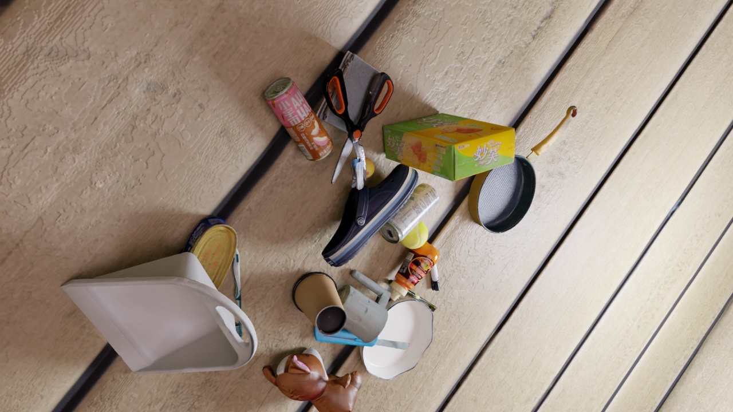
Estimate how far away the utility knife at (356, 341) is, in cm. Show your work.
Edge pixels: (314, 334), (409, 344)
Real span across the view ≈ 20.8 cm
Span in the image = √((409 - 314)² + (344 - 334)²) = 96 px
Focal length ≈ 530 px
Depth = focal length × real span / span in the image = 530 × 20.8 / 96 = 114.8 cm
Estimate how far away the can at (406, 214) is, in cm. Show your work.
Edge pixels: (433, 187), (387, 241)
Real span across the view ≈ 14.7 cm
Span in the image = √((433 - 387)² + (241 - 187)²) = 71 px
Depth = focal length × real span / span in the image = 530 × 14.7 / 71 = 109.7 cm
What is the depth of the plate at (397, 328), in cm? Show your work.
Edge pixels: (425, 304), (374, 376)
Real span across the view ≈ 20.6 cm
Span in the image = √((425 - 374)² + (376 - 304)²) = 88 px
Depth = focal length × real span / span in the image = 530 × 20.6 / 88 = 124.1 cm
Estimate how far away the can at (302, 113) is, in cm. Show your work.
Edge pixels: (273, 81), (324, 158)
Real span across the view ≈ 15.9 cm
Span in the image = √((324 - 273)² + (158 - 81)²) = 92 px
Depth = focal length × real span / span in the image = 530 × 15.9 / 92 = 91.6 cm
